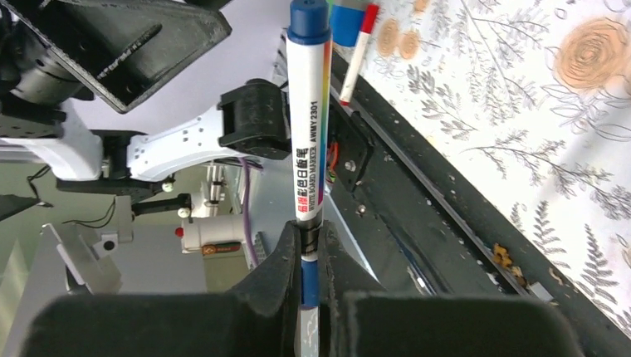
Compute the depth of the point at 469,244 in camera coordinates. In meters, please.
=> 0.296 meters
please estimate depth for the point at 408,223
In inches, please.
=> 14.1 inches
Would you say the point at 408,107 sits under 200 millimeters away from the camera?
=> No
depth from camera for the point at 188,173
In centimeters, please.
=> 144.7 centimeters
